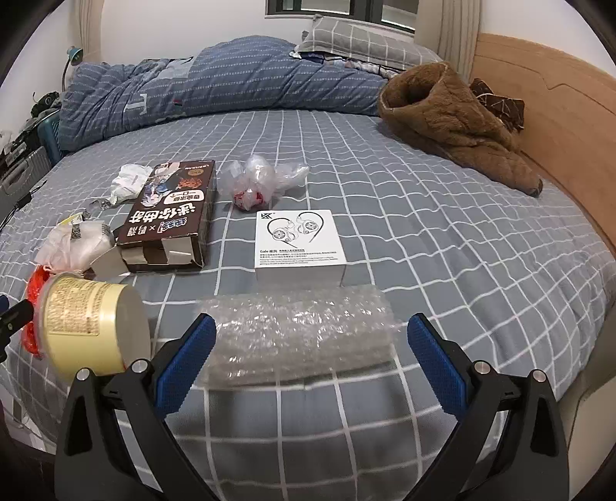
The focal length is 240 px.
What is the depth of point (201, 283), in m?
0.197
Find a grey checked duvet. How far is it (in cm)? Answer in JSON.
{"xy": [512, 275], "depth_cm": 21.1}
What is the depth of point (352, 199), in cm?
30.7
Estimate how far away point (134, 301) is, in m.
0.129
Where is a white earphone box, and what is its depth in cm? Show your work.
Position in the image: (298, 247)
Endpoints: (255, 250), (342, 249)
Span in the image = √((342 - 255)² + (250 - 249)²) = 87 px
Real span ≈ 6.9 cm
Distance from the camera = focal length × real span / span in the image = 240 × 6.9 / 87 = 19.0 cm
